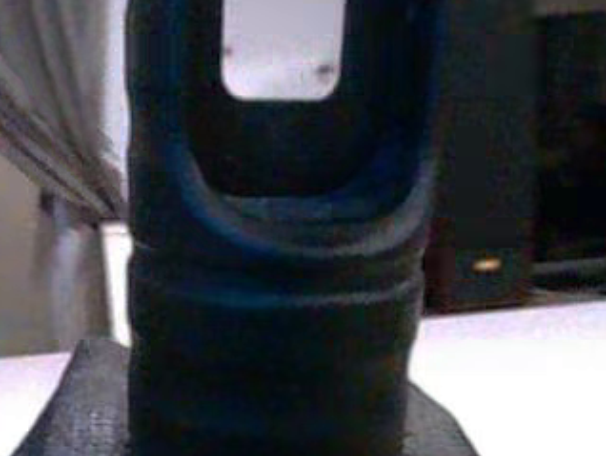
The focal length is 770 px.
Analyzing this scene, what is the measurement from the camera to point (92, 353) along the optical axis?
8.7 cm

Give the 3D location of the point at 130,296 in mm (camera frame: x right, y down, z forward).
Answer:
(-14, 6, 62)

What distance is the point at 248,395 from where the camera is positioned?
2.27 inches

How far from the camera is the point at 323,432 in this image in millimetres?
59

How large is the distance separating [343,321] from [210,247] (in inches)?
0.45

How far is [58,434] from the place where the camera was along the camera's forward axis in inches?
2.66

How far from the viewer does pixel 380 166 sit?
0.211 ft

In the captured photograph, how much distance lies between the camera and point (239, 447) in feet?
0.191

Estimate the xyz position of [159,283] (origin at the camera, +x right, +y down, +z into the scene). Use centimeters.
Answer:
(-1.1, 0.4, 5.9)

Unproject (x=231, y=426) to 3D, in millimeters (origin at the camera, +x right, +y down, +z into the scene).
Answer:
(-6, 15, 58)

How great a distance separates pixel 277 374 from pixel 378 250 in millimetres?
12

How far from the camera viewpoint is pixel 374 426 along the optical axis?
0.201 ft

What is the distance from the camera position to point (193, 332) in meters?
0.058

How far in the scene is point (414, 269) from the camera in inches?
2.47
